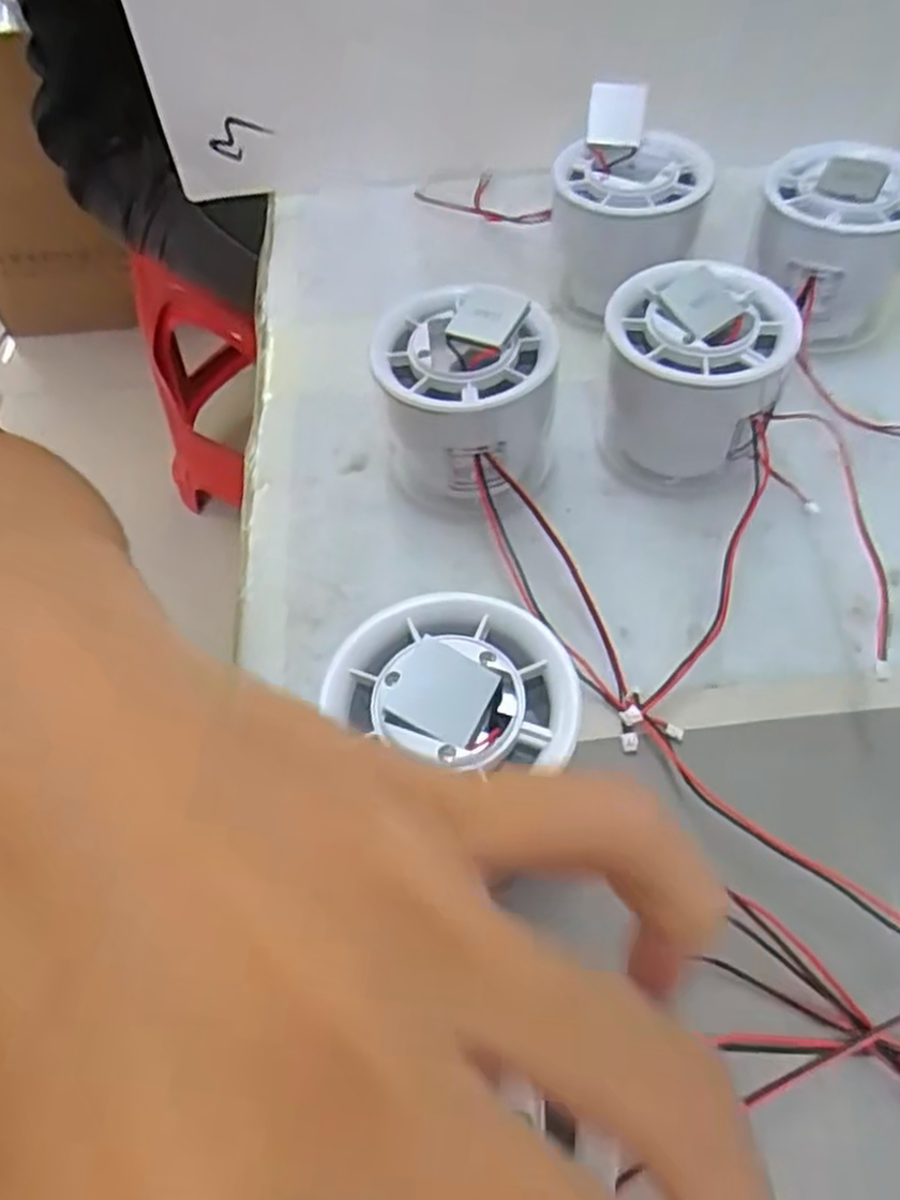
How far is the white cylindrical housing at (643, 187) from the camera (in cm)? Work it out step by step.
Edge pixels: (602, 82), (602, 320)
True size ≈ 8.9 cm
Apparent size = 320 - 82 = 238 px
Focal length ≈ 820 px
Distance from the camera = focal length * true size / apparent size = 820 * 8.9 / 238 = 30.7 cm
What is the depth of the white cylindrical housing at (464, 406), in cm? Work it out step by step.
Edge pixels: (461, 285), (461, 502)
True size ≈ 7.0 cm
Apparent size = 502 - 285 = 217 px
Distance from the camera = focal length * true size / apparent size = 820 * 7.0 / 217 = 26.5 cm
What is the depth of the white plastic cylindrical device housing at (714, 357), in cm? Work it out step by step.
Edge pixels: (701, 260), (701, 479)
True size ≈ 7.1 cm
Apparent size = 479 - 260 = 219 px
Distance from the camera = focal length * true size / apparent size = 820 * 7.1 / 219 = 26.6 cm
